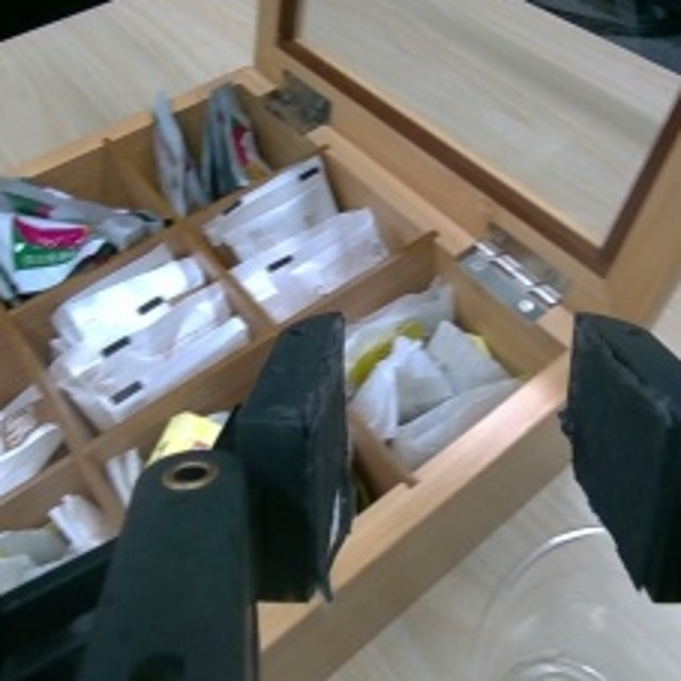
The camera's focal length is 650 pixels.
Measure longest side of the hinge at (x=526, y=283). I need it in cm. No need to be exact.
4 cm or so.
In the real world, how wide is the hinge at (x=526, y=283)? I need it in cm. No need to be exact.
Looks like 2 cm.
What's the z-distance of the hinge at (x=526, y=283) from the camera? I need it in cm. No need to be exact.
Approximately 23 cm.
